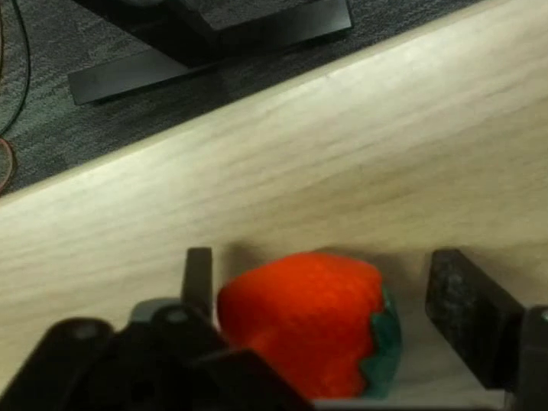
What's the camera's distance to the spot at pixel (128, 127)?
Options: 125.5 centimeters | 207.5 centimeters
125.5 centimeters
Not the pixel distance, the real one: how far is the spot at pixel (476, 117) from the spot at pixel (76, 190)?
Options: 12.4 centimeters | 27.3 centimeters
12.4 centimeters
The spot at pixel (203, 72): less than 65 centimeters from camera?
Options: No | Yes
No
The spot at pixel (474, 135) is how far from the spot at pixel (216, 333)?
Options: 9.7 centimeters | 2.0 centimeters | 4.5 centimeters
9.7 centimeters
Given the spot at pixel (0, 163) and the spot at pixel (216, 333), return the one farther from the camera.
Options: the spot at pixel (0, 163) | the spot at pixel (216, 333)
the spot at pixel (0, 163)
